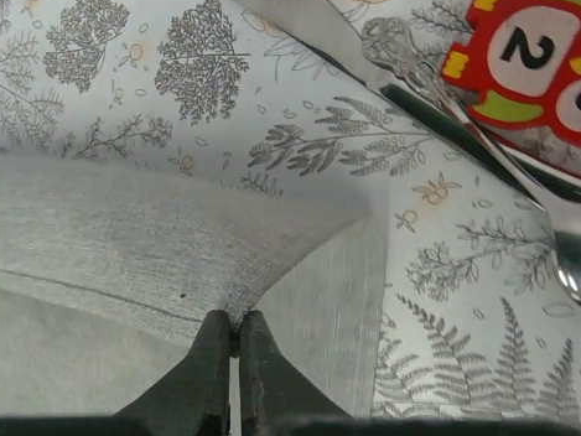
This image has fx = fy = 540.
Operator: Distance from camera to point (506, 212): does it exceed 20 inches?
Robot: No
Operator: What's the camera's distance to the owl block near (570, 58)?
Robot: Around 7.7 inches
Operator: Please tell me the depth of the utensils near (478, 157) as seen from the camera.
Robot: Around 8.8 inches
Operator: Quick one: depth of point (191, 165)?
Robot: Around 11.5 inches
Operator: How far is point (484, 134) from where the picture was taken?
Robot: Around 8.6 inches
Operator: What distance separates the utensils near (478, 157) from the owl block near (570, 58)?
Robot: Around 1.8 inches
Operator: closest to cam between point (27, 4) and point (543, 143)?
Robot: Point (543, 143)
